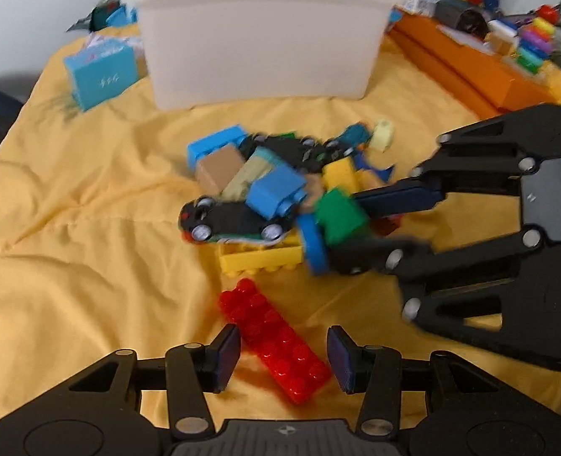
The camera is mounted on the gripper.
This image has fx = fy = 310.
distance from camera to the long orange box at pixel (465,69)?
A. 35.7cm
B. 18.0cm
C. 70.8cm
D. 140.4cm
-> A
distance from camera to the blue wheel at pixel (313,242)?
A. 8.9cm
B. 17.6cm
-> B
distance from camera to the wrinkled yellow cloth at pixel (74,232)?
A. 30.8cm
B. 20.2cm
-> B
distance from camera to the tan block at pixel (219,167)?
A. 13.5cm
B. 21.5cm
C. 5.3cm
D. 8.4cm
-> B
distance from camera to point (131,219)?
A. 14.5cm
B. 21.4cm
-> B
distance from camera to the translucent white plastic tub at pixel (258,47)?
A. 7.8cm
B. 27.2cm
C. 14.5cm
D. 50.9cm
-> B
